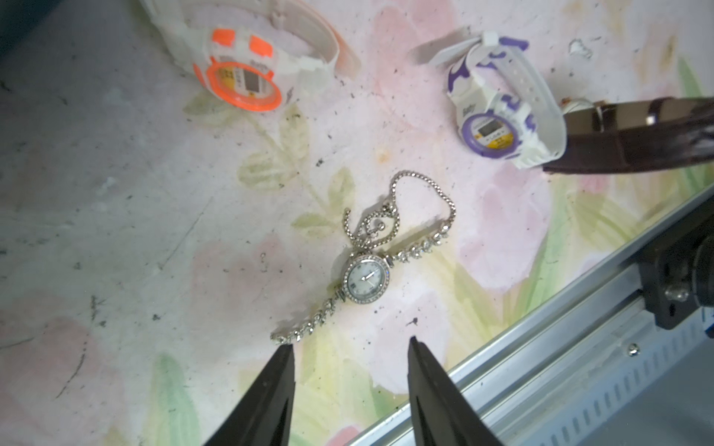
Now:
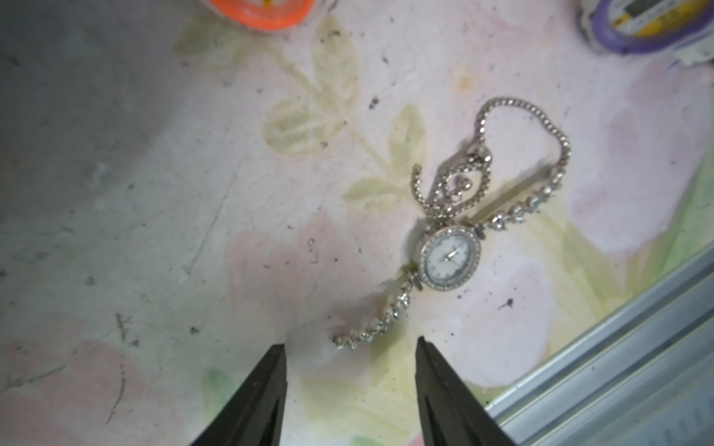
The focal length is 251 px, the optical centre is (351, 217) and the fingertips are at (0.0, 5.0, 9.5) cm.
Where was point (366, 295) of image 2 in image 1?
[302, 302]
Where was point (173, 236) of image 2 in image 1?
[154, 238]
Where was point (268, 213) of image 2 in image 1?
[232, 229]
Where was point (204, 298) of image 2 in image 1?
[170, 290]
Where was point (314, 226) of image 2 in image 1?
[267, 244]
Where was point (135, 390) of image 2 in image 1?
[91, 367]
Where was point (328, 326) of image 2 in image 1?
[268, 325]
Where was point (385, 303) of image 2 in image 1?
[316, 311]
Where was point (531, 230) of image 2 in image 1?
[430, 266]
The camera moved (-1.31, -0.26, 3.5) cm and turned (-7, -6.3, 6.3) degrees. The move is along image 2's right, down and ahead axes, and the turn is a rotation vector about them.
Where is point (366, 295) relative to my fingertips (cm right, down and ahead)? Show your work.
Same point in image 1: (302, 302)
Lens distortion: small
With the camera's turn undone = (302, 302) rotated by (7, 6.3, -6.3) degrees = (339, 271)
Parallax in x = 339 - 366 = -27 px
Pixels from centre = 339 - 351 = -12 px
Depth = (focal length · move right - pixels from centre · move ahead) / parallax = (251 · (-1.31) - (-12) · 3.5) / (-27) = (-328.81 - (-42)) / (-27) = -286.81 / (-27) = 10.6 cm
Right of the camera ≈ 0.6 cm
Down from the camera ≈ 3.1 cm
From the fingertips = (right, down, depth) - fingertips = (0.6, 3.1, 10.6) - (0.0, 5.0, 9.5) = (0.6, -1.9, 1.1) cm
Between the fingers? no
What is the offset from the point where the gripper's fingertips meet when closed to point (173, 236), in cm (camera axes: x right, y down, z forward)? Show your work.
Same point in image 1: (154, 238)
Lens distortion: small
With the camera's turn undone = (154, 238) rotated by (7, 6.3, -6.3) degrees = (198, 225)
Parallax in x = 198 - 173 = 25 px
Pixels from centre = 198 - 351 = -153 px
Depth = (focal length · move right - pixels from centre · move ahead) / parallax = (251 · (-1.31) - (-153) · 3.5) / 25 = (-328.81 - (-535.5)) / 25 = 206.69 / 25 = 8.3 cm
Right of the camera = (x - centre x) · depth / focal length = (173 - 351) · 8.3 / 251 = -5.9 cm
Down from the camera = (y - centre y) · depth / focal length = (236 - 217) · 8.3 / 251 = 0.6 cm
From the fingertips = (right, down, depth) - fingertips = (-5.9, 0.6, 8.3) - (0.0, 5.0, 9.5) = (-5.9, -4.4, -1.2) cm
Between the fingers? no
